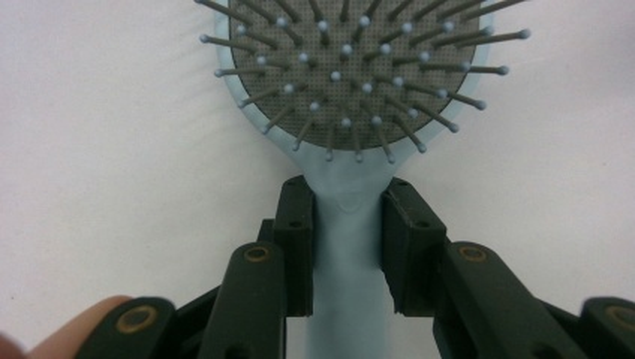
Operator: Check whether the distance from the camera to the pale blue hairbrush at pixel 352,112 is below 0.1m.
Options: No | Yes
Robot: Yes
Operator: Check whether the distance from the camera to point 397,112 is below 0.05m.
Options: Yes | No
Robot: No
Operator: Check whether the distance from the camera to point 402,74 is below 0.2m.
Options: Yes | No
Robot: Yes
Operator: Check whether the distance from the camera to point 166,201 is below 0.2m.
Options: Yes | No
Robot: Yes
